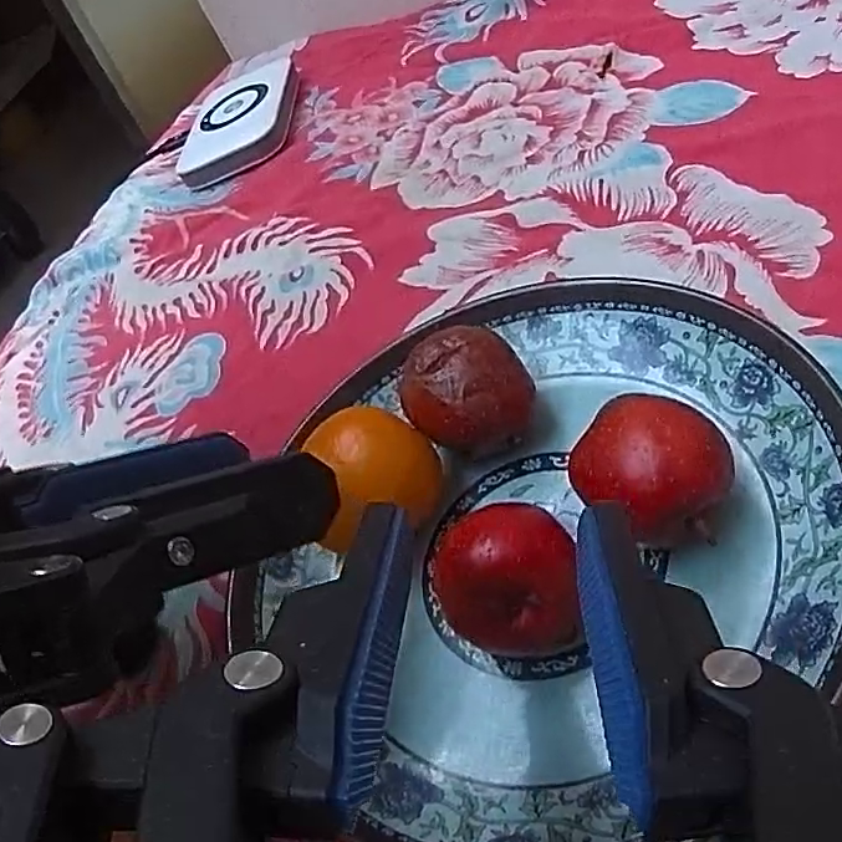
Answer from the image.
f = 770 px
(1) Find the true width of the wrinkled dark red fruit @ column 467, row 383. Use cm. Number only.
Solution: 3.3
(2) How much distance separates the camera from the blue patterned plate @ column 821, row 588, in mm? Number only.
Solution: 134
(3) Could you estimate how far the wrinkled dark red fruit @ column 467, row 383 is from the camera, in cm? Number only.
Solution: 17.4
